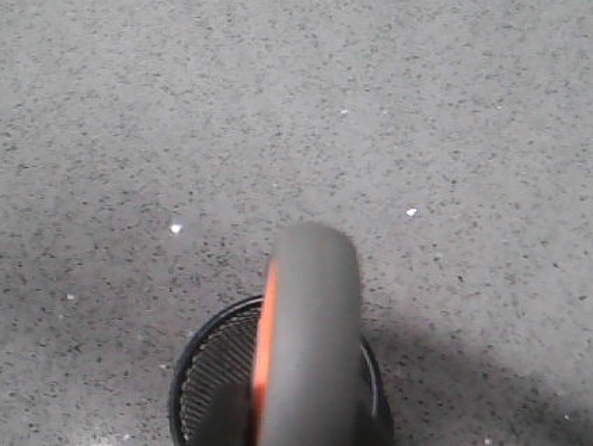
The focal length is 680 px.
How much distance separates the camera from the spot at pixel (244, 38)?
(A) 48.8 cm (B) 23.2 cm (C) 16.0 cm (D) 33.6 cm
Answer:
(A) 48.8 cm
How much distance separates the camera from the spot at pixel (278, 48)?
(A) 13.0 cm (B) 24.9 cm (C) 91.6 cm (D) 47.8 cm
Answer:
(D) 47.8 cm
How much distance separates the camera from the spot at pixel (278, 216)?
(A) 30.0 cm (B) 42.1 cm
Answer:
(B) 42.1 cm
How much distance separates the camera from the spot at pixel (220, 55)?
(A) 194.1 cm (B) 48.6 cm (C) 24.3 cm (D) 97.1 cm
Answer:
(B) 48.6 cm
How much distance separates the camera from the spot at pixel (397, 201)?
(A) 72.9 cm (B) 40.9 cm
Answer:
(B) 40.9 cm
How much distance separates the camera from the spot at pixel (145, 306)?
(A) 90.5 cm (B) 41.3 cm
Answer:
(B) 41.3 cm
